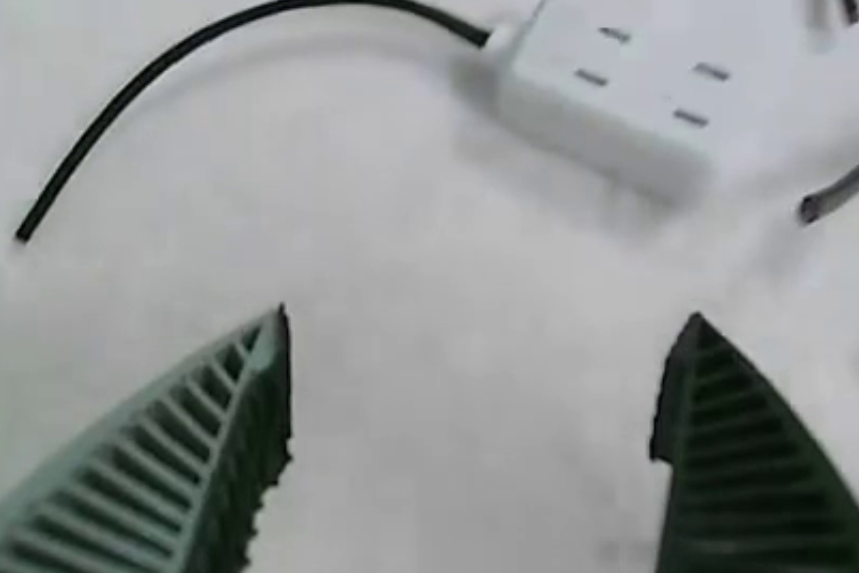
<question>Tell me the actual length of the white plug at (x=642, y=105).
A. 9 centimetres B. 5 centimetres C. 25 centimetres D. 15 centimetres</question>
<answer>B. 5 centimetres</answer>
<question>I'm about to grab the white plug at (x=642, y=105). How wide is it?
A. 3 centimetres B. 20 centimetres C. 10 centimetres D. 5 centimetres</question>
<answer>A. 3 centimetres</answer>
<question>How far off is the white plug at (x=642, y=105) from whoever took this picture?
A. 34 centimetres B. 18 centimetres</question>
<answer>B. 18 centimetres</answer>
